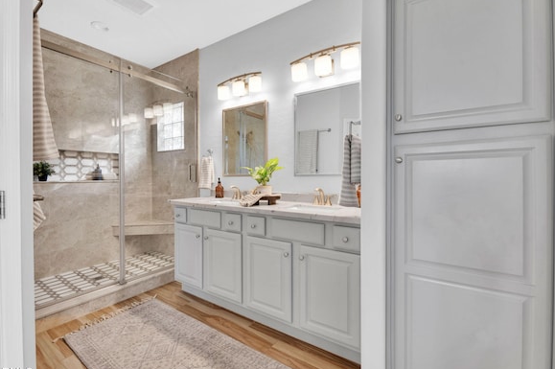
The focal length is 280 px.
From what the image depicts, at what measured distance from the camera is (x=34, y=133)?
1.28 metres

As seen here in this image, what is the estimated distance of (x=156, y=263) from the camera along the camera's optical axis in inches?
130

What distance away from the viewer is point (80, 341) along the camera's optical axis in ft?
6.20

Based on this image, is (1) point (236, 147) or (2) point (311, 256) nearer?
(2) point (311, 256)

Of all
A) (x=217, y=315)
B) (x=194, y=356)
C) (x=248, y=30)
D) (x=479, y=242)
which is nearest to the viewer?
(x=479, y=242)

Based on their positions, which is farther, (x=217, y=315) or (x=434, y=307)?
(x=217, y=315)

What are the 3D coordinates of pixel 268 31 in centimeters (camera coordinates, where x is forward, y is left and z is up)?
(276, 9, 151)

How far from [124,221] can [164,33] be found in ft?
6.84

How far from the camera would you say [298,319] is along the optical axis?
1.89 metres

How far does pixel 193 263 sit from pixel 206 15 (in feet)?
7.73

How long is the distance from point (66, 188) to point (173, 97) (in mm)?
1624

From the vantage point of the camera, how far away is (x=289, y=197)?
2.59 meters

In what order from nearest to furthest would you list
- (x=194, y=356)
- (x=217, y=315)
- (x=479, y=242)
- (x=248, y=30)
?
(x=479, y=242) → (x=194, y=356) → (x=217, y=315) → (x=248, y=30)

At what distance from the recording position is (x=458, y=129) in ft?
4.06

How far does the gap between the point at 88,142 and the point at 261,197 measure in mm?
2395

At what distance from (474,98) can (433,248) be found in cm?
67

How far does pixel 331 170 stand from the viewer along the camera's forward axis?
2.37m

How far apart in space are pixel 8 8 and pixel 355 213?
5.87ft

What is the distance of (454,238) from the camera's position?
1.24 metres

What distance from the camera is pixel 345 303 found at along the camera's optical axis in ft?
5.57

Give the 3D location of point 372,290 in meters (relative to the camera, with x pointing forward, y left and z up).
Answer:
(1.39, -0.47, -0.52)

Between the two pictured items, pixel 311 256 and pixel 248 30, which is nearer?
pixel 311 256

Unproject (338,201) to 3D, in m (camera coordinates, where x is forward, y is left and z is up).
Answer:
(2.26, -0.49, -0.14)
